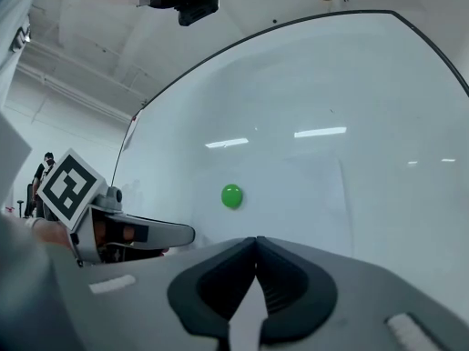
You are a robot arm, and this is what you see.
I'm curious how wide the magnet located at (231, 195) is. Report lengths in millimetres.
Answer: 29
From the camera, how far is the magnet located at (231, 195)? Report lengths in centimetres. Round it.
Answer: 17
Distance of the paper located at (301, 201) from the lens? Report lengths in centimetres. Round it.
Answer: 14
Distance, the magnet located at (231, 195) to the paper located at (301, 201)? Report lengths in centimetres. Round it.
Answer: 8
